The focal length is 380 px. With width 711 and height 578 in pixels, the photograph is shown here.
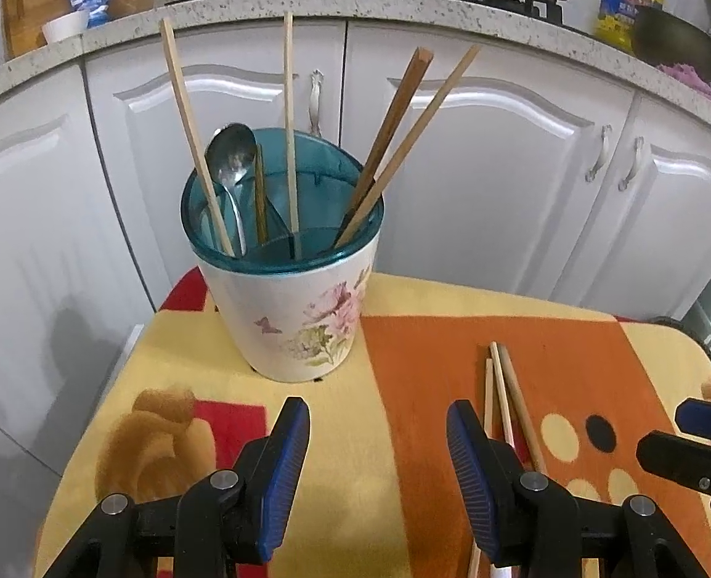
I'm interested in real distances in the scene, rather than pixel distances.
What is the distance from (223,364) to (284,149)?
0.539 ft

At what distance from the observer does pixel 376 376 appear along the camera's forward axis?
0.272 metres

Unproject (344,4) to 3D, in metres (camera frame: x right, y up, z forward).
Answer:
(-0.019, 0.362, 0.382)

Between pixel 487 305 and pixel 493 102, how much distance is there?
0.330 meters

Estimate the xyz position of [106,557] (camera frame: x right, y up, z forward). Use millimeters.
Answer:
(-50, -50, 48)

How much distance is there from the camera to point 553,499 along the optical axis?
62 millimetres

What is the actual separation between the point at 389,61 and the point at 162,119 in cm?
36.8

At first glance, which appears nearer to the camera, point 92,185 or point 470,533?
point 470,533

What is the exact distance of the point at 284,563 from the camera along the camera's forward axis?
17.1 centimetres

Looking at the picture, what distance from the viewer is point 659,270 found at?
628 mm

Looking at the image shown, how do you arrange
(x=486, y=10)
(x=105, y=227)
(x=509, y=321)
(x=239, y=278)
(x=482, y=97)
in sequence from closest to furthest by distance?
(x=239, y=278)
(x=509, y=321)
(x=486, y=10)
(x=482, y=97)
(x=105, y=227)

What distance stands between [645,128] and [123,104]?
858 millimetres

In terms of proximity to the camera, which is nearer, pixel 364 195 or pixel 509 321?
pixel 364 195

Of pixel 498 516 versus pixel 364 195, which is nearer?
pixel 498 516

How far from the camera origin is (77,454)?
20.4 centimetres

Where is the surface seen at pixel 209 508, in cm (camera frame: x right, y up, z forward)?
(-3.1, -4.5, 6.6)

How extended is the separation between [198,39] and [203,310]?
0.412m

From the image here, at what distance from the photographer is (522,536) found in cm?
5.7

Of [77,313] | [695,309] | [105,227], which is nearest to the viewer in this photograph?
[77,313]

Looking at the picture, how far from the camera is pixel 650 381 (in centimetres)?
26.9

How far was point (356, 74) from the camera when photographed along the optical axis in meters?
0.472

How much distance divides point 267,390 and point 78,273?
53.4cm

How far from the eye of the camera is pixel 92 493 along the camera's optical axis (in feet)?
0.607
